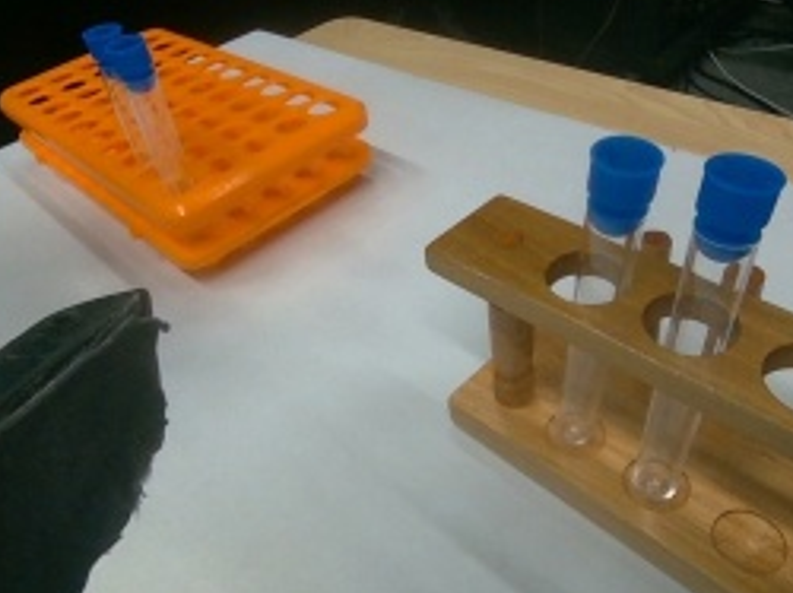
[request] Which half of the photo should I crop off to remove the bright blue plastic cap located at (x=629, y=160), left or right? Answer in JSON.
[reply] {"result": "right"}
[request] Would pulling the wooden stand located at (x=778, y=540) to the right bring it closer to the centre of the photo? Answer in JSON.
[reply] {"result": "no"}
